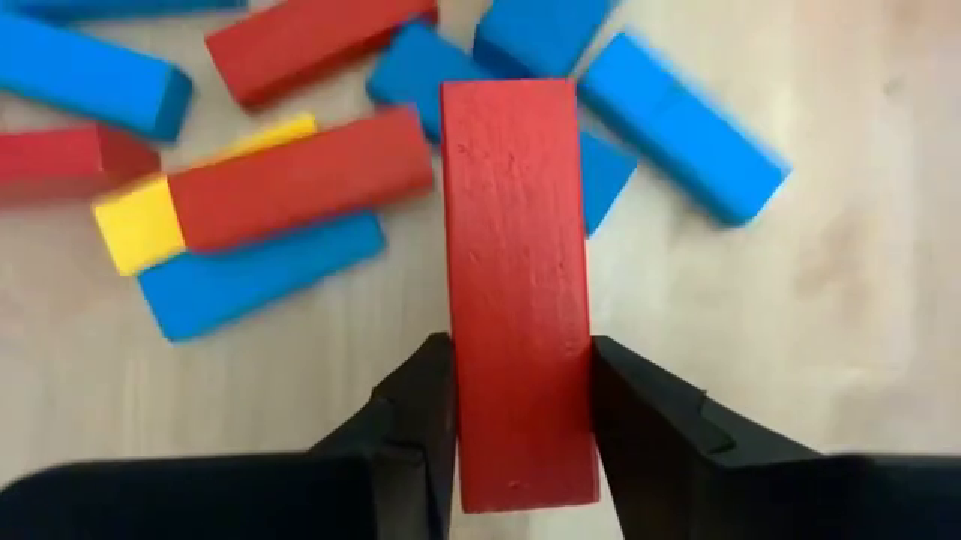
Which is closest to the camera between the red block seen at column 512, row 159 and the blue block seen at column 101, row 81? The red block.
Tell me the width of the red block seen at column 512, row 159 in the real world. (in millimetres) 26 millimetres.
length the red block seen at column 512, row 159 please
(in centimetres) 8.4 centimetres.
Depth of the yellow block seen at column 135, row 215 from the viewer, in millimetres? 148 millimetres.
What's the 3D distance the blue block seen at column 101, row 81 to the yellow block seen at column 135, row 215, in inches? 1.7 inches.
